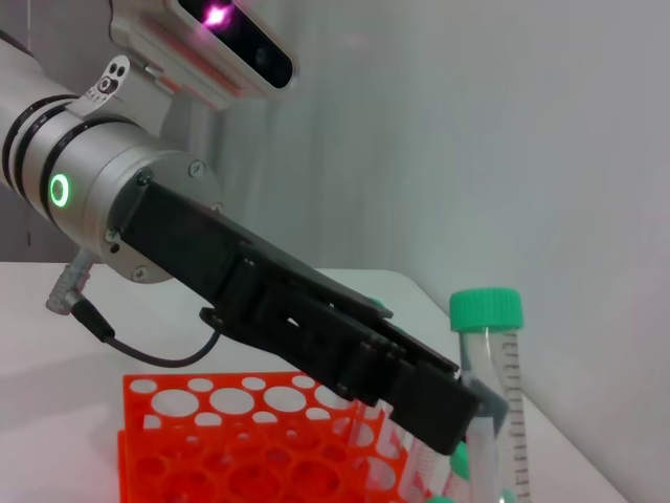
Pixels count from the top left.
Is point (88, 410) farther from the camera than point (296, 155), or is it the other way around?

point (296, 155)

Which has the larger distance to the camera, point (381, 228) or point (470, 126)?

point (381, 228)

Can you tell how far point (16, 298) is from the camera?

0.540 meters

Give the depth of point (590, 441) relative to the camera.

0.538 meters

